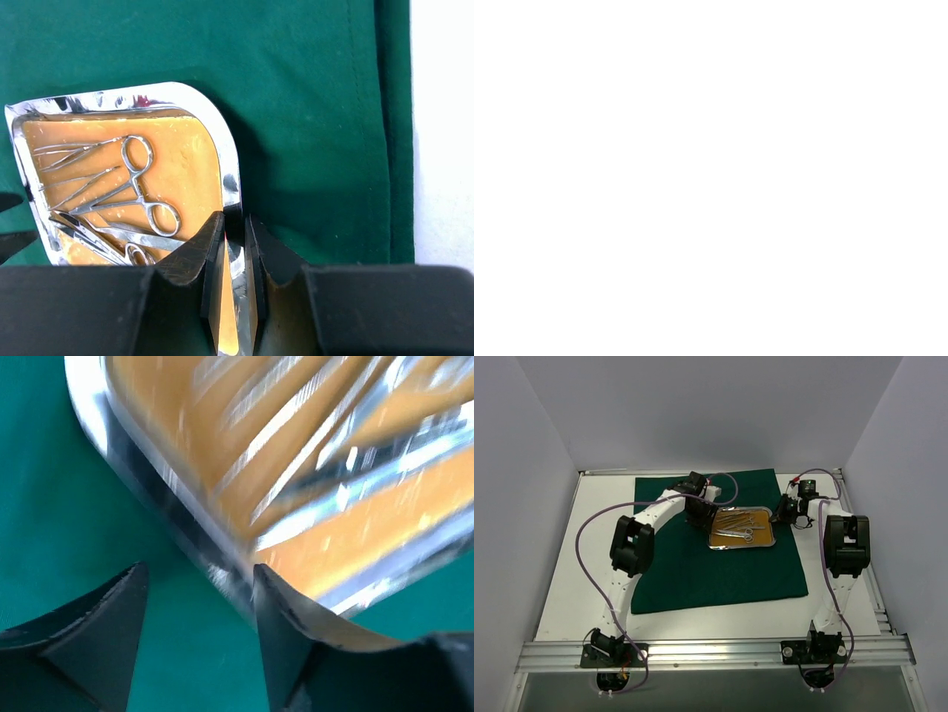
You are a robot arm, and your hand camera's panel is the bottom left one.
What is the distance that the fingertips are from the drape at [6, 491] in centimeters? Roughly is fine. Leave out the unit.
8
